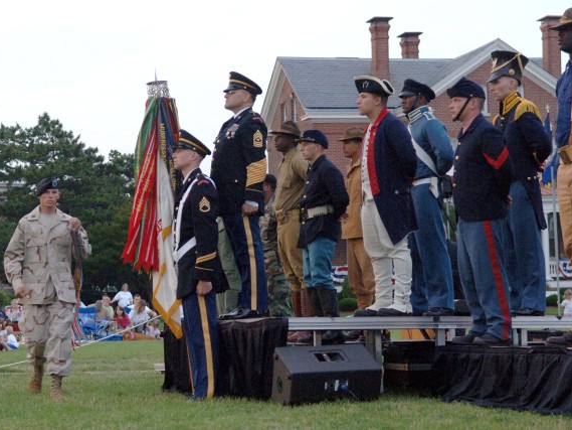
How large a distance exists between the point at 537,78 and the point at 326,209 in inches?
1520

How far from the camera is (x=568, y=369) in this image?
24.5 ft

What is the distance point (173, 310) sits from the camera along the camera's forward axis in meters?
9.98

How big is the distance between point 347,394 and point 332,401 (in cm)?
16

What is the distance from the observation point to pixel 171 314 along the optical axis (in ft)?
32.9

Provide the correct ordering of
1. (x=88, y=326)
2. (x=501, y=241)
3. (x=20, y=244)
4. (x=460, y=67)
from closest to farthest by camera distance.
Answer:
(x=501, y=241) → (x=20, y=244) → (x=88, y=326) → (x=460, y=67)

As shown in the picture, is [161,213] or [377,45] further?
[377,45]

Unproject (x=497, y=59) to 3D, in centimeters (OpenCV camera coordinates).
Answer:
(184, -135, 929)

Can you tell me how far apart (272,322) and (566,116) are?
300 centimetres

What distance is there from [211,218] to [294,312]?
365 cm

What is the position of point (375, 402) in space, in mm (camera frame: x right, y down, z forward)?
(720, 1504, 8572)

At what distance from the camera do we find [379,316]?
358 inches

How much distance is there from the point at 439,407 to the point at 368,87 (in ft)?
9.57

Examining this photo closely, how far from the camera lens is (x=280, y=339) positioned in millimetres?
9031

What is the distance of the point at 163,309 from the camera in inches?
398

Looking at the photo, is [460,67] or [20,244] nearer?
[20,244]

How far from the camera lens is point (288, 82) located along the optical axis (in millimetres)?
47750

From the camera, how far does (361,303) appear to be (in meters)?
10.9

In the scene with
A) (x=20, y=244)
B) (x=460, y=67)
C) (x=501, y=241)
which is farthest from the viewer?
(x=460, y=67)

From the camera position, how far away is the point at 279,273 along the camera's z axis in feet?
45.9

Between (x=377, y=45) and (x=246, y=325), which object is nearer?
(x=246, y=325)

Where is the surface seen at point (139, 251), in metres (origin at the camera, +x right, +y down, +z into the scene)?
(-1.58, 0.39, 11.43)

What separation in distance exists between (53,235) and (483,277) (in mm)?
4556
